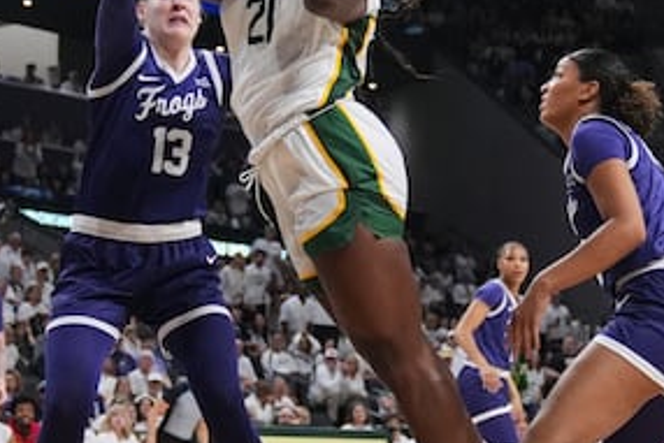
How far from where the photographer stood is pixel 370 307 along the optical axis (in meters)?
4.65

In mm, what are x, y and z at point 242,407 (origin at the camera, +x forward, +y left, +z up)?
(5550, 296, -615)

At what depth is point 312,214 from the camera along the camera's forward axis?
15.4ft

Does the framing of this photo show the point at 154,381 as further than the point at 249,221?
No

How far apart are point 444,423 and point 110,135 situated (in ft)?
5.61

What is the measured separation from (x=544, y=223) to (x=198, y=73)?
2286 cm

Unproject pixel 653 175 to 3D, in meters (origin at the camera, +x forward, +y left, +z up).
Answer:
(5.16, -0.99, 0.14)

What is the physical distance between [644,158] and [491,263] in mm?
23151

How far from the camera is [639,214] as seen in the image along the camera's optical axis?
15.6 ft

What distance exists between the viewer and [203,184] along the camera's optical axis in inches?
229

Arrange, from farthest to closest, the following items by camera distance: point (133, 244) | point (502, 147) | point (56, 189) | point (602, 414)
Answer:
point (502, 147)
point (56, 189)
point (133, 244)
point (602, 414)

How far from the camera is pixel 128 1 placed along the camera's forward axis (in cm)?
559

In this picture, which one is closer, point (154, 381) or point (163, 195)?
point (163, 195)

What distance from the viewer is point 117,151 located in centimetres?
567

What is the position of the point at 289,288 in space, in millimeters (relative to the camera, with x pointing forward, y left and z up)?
(21530, 552, -864)

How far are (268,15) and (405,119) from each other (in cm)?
2564

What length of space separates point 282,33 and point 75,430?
148 cm

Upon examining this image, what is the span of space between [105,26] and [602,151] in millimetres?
1798

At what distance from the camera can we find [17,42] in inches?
1206

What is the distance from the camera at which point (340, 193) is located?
468 cm

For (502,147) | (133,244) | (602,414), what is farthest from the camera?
(502,147)

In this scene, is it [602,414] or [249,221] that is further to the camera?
[249,221]

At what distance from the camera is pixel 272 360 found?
18391 mm
